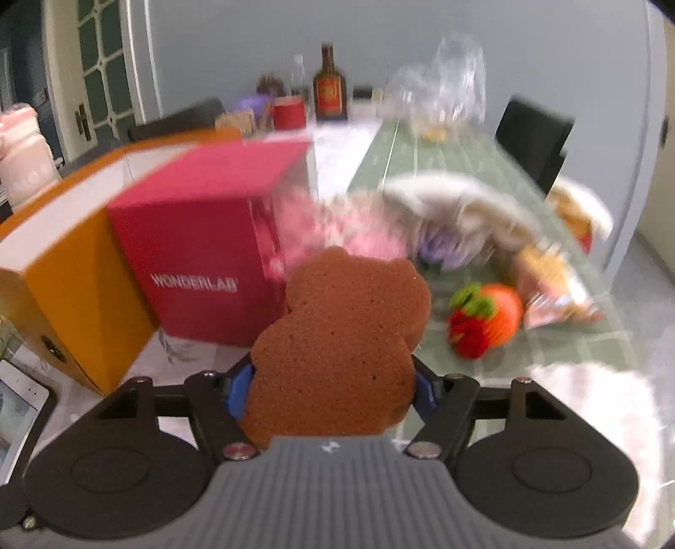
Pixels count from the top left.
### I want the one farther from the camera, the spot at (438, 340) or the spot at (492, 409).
The spot at (438, 340).

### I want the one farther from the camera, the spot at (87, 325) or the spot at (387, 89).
The spot at (387, 89).

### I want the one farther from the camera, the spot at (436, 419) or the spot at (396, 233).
The spot at (396, 233).

